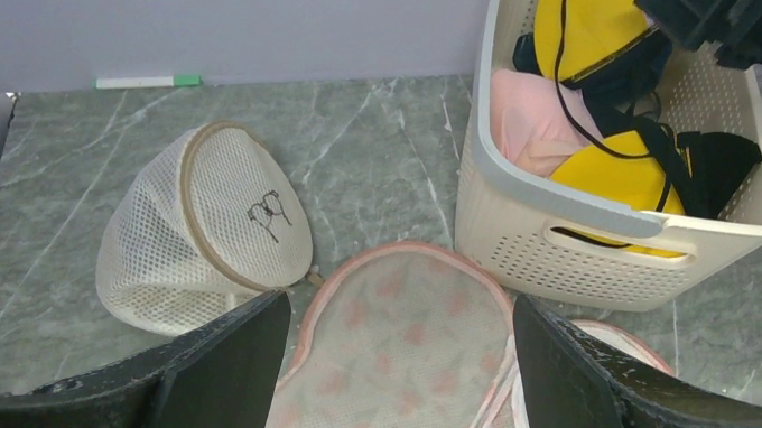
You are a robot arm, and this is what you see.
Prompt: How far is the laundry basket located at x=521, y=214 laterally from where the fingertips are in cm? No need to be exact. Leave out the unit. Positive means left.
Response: -8

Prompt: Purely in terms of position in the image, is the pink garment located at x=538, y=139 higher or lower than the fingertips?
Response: higher

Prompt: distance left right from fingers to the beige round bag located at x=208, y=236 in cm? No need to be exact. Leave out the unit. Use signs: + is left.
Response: 16

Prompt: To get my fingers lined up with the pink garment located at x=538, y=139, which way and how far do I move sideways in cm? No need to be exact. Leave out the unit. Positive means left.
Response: -11

